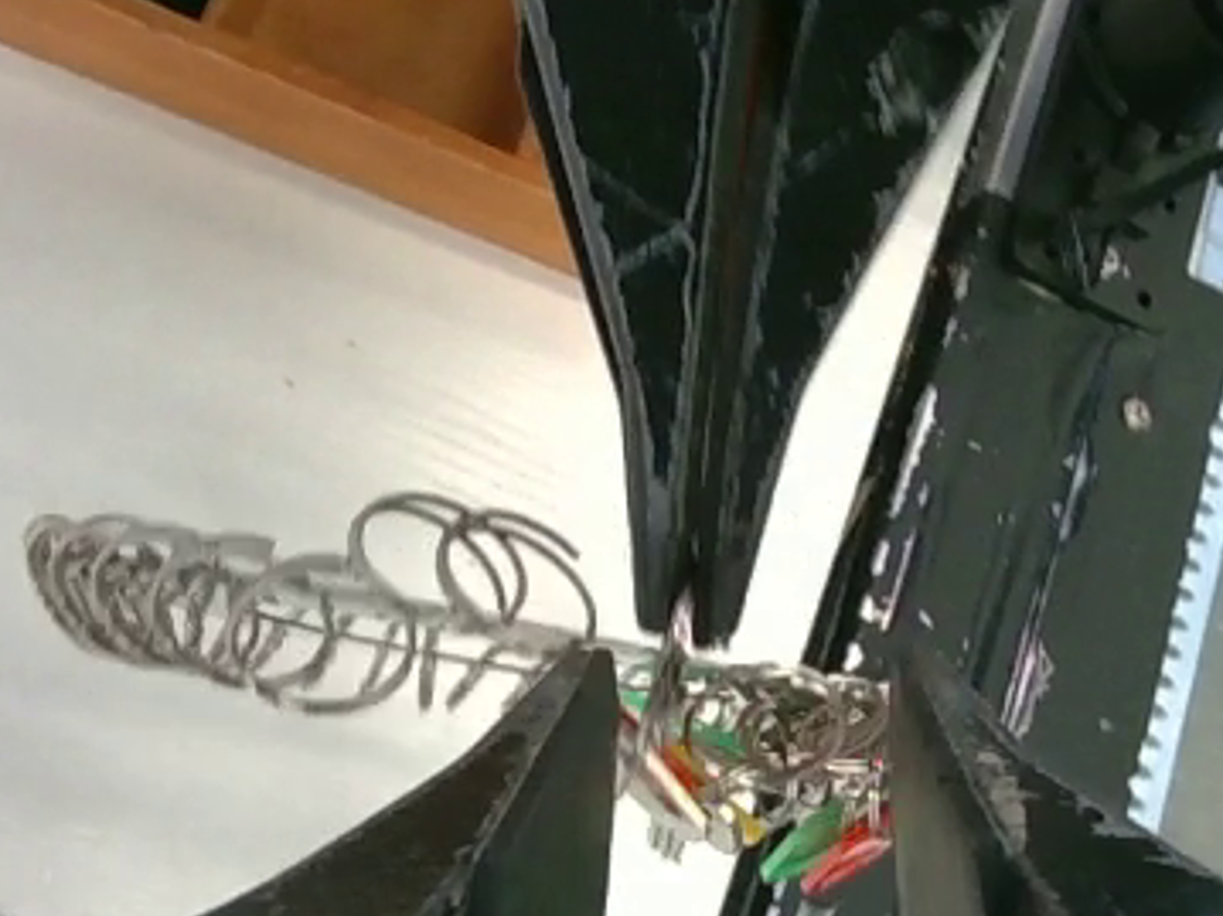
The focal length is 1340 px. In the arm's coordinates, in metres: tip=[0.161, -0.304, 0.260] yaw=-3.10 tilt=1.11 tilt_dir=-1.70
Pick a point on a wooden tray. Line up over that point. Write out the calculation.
Wooden tray: pixel (349, 49)
Spot straight below the gripper: (465, 733)
Offset right in the image ≈ -0.044 m
Offset up in the image ≈ 0.197 m
Image right, in the arm's axes = (cos(yaw), sin(yaw)) = (cos(-3.10), sin(-3.10)) = (-0.999, -0.042)
Image up, in the arm's axes = (-sin(yaw), cos(yaw)) = (0.042, -0.999)
Move = offset right * image right + offset up * image up = -0.044 * (-0.999, -0.042) + 0.197 * (0.042, -0.999) = (0.052, -0.195) m
New position = tip + move = (0.161, -0.304) + (0.052, -0.195) = (0.213, -0.499) m
Distance to move = sqrt(0.052^2 + (-0.195)^2) = 0.202 m
Lined up before the move (within 0.02 m)? 0.202 >= 0.02, so no
